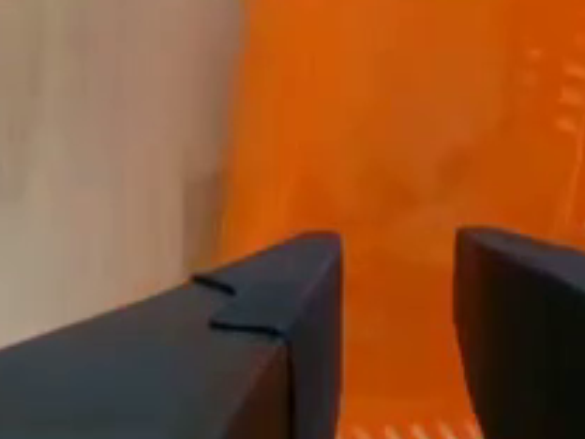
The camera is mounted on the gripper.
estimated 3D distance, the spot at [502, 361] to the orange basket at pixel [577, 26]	15.3 centimeters
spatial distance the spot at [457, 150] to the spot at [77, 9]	9.7 centimeters
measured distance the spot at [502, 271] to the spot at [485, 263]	0.5 centimeters
